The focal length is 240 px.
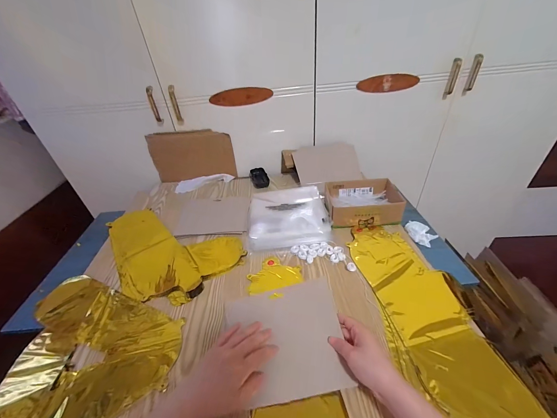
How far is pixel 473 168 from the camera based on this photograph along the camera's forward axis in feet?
4.071

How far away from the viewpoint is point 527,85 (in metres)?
0.996

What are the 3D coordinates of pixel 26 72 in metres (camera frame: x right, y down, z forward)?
(-0.828, -0.446, 0.794)

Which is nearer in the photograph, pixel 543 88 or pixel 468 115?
pixel 543 88

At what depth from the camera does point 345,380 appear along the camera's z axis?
371mm

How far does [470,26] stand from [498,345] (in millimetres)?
868

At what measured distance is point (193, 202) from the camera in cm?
78.6

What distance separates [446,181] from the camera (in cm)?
135.1

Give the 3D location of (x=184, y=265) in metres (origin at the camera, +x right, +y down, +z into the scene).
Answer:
(-0.222, 0.132, 0.571)

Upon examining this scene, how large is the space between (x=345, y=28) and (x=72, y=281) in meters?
0.959

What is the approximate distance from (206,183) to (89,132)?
1.926 feet

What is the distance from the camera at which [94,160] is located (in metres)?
1.036

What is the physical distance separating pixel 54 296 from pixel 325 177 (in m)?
0.817

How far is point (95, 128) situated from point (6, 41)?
330 millimetres

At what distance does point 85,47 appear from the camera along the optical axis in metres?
0.921

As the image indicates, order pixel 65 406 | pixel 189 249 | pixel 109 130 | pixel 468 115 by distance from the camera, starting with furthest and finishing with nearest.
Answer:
pixel 468 115 > pixel 109 130 > pixel 189 249 > pixel 65 406

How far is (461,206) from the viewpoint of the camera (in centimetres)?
132.6

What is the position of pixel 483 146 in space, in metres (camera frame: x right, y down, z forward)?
(0.989, -0.303, 1.175)

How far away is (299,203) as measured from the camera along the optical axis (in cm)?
72.7

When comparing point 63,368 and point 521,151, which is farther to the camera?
point 521,151

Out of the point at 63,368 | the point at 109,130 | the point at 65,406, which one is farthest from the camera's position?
the point at 109,130

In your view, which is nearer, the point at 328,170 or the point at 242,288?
the point at 242,288

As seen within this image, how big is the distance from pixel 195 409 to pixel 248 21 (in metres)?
1.000
